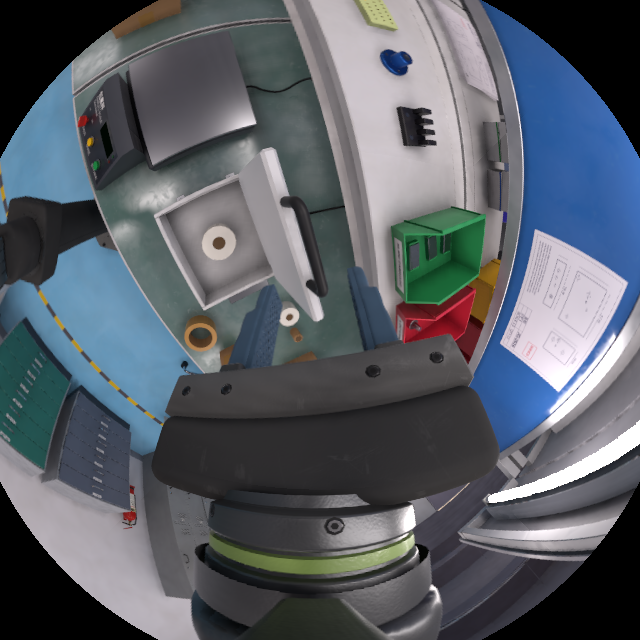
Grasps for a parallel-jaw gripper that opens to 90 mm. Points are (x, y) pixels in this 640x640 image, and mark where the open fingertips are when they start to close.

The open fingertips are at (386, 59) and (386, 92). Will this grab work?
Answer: No

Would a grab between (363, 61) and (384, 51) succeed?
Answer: No

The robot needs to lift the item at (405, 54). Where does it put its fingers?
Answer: [[381, 46], [405, 77]]

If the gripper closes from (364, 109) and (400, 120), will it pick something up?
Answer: No

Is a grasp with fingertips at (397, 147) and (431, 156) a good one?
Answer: No

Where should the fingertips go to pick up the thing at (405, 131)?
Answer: [[410, 103], [416, 151]]

